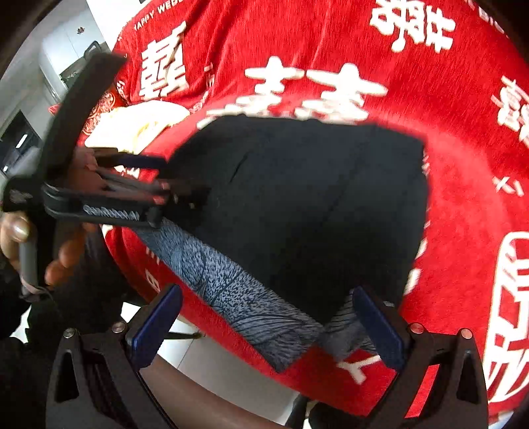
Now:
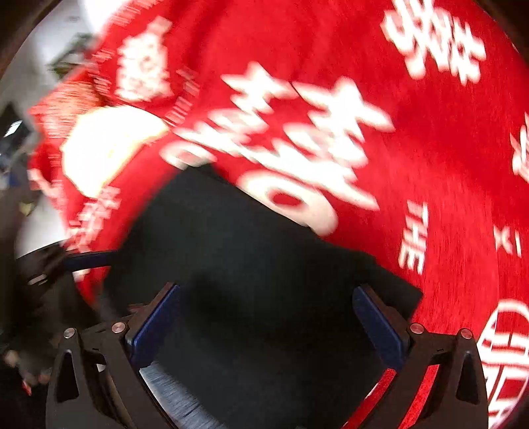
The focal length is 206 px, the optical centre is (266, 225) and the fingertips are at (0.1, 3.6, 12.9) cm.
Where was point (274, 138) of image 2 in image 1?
[291, 107]
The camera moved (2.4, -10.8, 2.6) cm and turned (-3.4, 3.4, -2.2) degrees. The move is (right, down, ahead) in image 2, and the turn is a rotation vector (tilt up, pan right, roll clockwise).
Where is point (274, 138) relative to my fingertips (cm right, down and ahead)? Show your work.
Same point in image 1: (291, 107)
Lens distortion: too large to triangulate
Depth by eye ≈ 30.4 cm
Right of the camera ≈ 1.4 cm
Down from the camera ≈ -13.9 cm
From the fingertips = (right, down, depth) - fingertips = (1.4, -13.9, 30.4) - (0.1, 3.6, 12.9) = (1.3, -17.5, 17.5) cm
Would closing now pinch that exact spot? no
